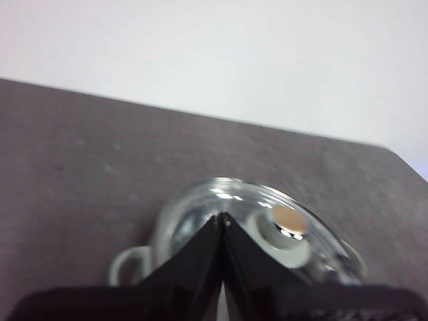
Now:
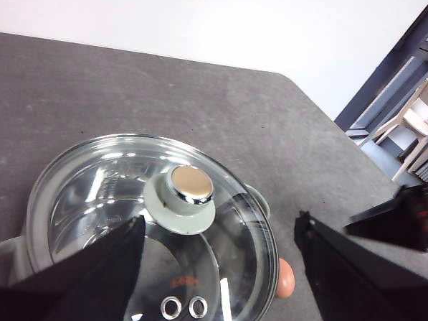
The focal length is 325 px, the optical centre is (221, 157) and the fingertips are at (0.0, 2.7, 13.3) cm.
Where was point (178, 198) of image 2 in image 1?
[276, 230]
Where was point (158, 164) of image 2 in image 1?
[258, 209]
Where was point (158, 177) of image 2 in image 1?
[259, 214]
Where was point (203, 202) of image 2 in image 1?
[298, 239]
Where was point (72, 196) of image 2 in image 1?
[190, 226]
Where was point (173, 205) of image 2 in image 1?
[271, 236]
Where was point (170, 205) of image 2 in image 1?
[268, 238]
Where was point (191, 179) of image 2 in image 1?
[289, 216]
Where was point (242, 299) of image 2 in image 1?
out of view
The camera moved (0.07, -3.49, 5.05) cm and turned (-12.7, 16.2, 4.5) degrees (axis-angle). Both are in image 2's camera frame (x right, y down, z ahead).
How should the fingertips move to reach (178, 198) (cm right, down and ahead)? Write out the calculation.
Same point in image 1: (276, 230)
Lens distortion: small
With the camera's turn undone = (276, 230) rotated by (12.7, -16.2, -4.5) degrees = (186, 155)
Shift in y = 155 − 198 = -43 px
Pixels from centre = 155 − 157 = -2 px
Depth = (focal length × move down − pixels from centre × move ahead) / shift = (325 × (-3.49) − (-2) × 5.05) / (-43) = (-1134.25 − (-10.1)) / (-43) = -1124.15 / (-43) = 26.1 cm
Right of the camera = (x − centre x) × depth / focal length = (178 − 221) × 26.1 / 325 = -3.5 cm
Down from the camera = (y − centre y) × depth / focal length = (198 − 157) × 26.1 / 325 = 3.3 cm
From the fingertips = (right, down, depth) − fingertips = (-3.5, 3.3, 26.1) − (0.0, 2.7, 13.3) = (-3.5, 0.6, 12.8) cm
Is that point where the fingertips would close? no
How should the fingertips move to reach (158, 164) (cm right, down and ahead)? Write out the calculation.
Same point in image 1: (258, 209)
Lens distortion: small
With the camera's turn undone = (258, 209) rotated by (12.7, -16.2, -4.5) degrees = (166, 137)
Shift in y = 137 − 164 = -27 px
Pixels from centre = 137 − 157 = -20 px
Depth = (focal length × move down − pixels from centre × move ahead) / shift = (325 × (-3.49) − (-20) × 5.05) / (-27) = (-1134.25 − (-101)) / (-27) = -1033.25 / (-27) = 38.3 cm
Right of the camera = (x − centre x) × depth / focal length = (158 − 221) × 38.3 / 325 = -7.4 cm
Down from the camera = (y − centre y) × depth / focal length = (164 − 157) × 38.3 / 325 = 0.8 cm
From the fingertips = (right, down, depth) − fingertips = (-7.4, 0.8, 38.3) − (0.0, 2.7, 13.3) = (-7.4, -1.9, 25.0) cm
Is that point where the fingertips would close? no
